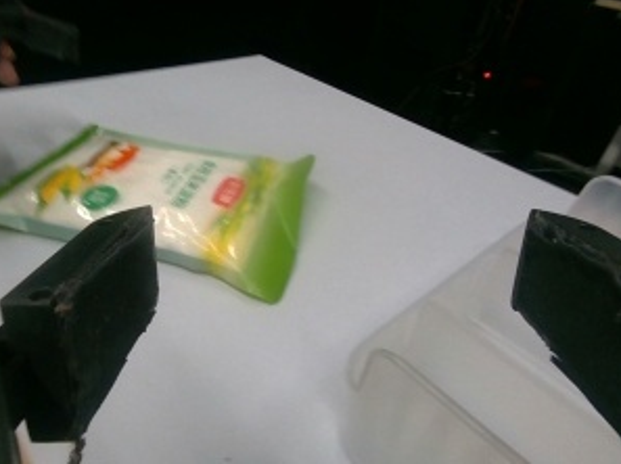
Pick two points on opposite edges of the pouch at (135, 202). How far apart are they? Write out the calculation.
Physical span ≈ 22.1 cm
Opposite edges: (11, 181), (299, 231)
Span in the image = √((299 - 11)² + (231 - 181)²) = 292 px
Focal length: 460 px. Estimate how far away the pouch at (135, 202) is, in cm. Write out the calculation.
Depth = focal length × physical span / span in the image = 460 × 22.1 / 292 = 34.8 cm
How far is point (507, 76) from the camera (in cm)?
212.2
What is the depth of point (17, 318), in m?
0.064
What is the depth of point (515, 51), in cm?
209.2
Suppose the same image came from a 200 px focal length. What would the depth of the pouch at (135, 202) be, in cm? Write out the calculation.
Depth = focal length × physical span / span in the image = 200 × 22.1 / 292 = 15.1 cm
